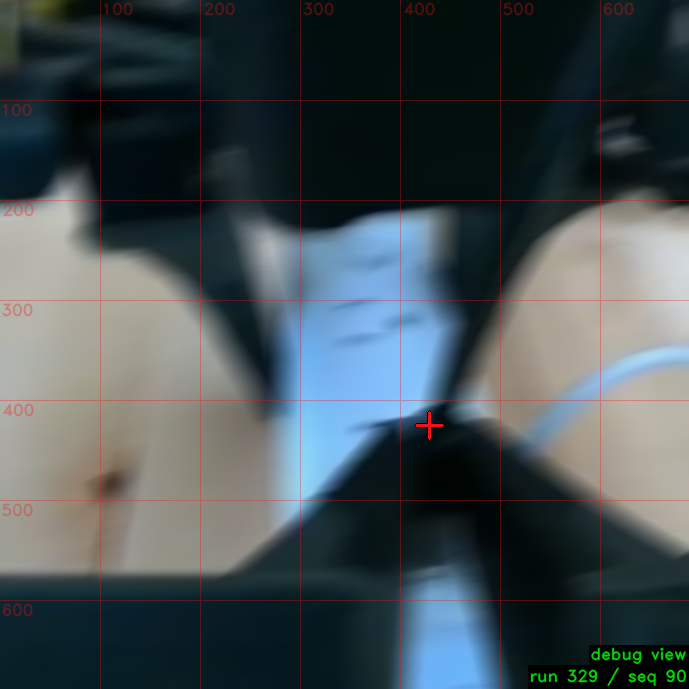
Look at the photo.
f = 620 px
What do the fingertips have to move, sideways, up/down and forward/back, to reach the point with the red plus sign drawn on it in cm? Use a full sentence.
To touch the point with the red plus sign drawn on it, the robot must shift its gripper 0.2 cm left, 0.5 cm up and 0.2 cm back.
